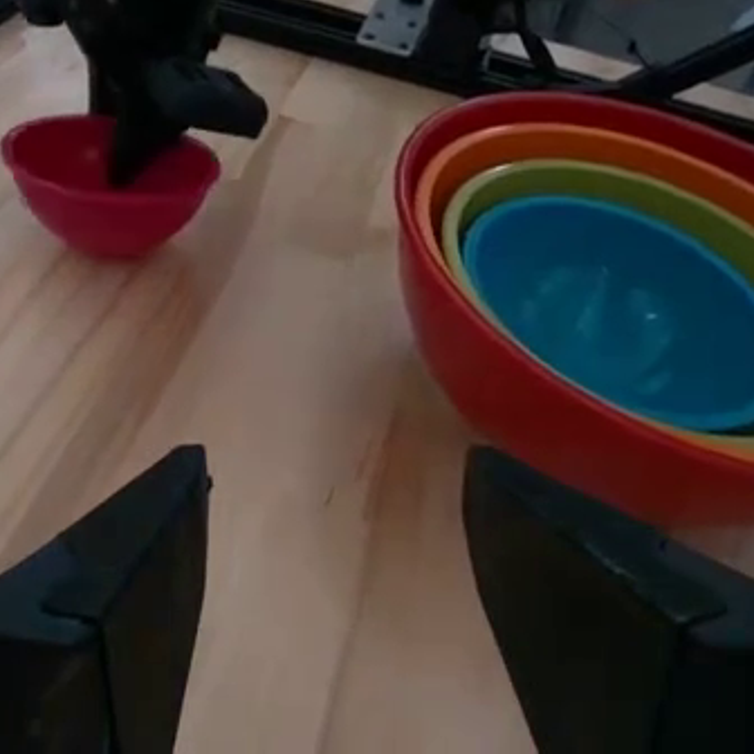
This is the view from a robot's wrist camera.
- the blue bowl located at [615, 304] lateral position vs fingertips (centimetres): 16.8 right
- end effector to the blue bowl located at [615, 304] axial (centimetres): 28.2
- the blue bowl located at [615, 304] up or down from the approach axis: down
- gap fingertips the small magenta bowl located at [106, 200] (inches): 11.3
